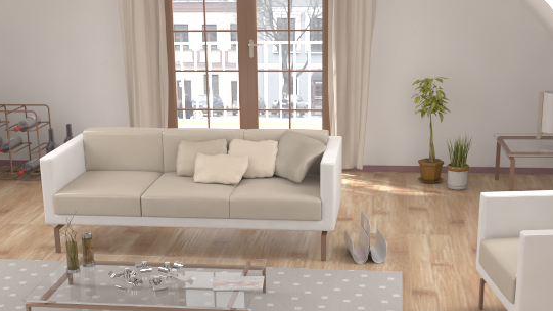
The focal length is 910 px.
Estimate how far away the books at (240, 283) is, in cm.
482.8
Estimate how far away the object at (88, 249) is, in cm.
512.5
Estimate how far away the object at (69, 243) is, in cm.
500.2
